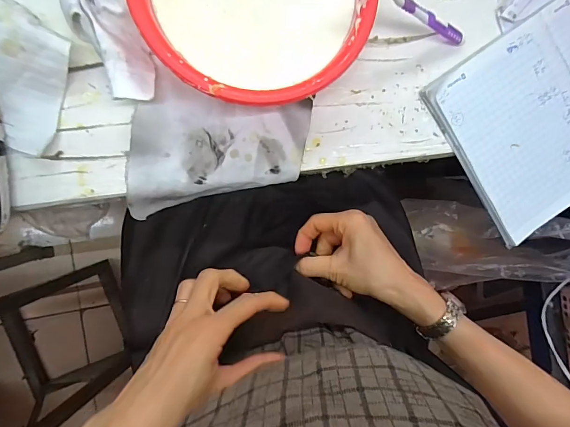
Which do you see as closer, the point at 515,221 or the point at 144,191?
the point at 144,191

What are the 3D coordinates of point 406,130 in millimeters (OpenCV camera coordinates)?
(129, -88, 368)

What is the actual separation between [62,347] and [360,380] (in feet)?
3.722

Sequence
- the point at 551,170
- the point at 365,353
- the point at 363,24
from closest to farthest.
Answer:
the point at 365,353 < the point at 363,24 < the point at 551,170

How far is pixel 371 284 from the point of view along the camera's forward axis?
336 mm

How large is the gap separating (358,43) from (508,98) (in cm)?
19.6

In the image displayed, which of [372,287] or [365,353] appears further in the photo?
[372,287]

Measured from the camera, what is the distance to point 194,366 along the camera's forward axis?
269 mm

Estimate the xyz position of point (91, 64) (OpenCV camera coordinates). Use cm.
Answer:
(-17.7, -13.8, 33.1)

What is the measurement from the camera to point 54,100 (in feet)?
1.070

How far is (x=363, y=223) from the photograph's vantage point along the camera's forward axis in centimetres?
35.3

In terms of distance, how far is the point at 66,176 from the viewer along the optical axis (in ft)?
1.109

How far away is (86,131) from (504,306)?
3.479ft

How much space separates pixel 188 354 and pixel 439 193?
0.691 meters

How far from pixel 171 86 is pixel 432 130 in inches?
10.45

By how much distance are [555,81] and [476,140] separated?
112 millimetres

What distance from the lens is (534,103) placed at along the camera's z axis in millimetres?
368

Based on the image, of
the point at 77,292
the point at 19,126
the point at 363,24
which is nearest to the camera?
the point at 363,24

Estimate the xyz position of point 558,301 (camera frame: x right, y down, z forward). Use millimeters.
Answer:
(409, 130, 519)

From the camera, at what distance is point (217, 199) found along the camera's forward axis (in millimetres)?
427

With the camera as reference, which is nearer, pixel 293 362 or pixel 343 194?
pixel 293 362

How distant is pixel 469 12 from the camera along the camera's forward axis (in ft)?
1.172

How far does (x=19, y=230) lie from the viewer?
1.059 metres
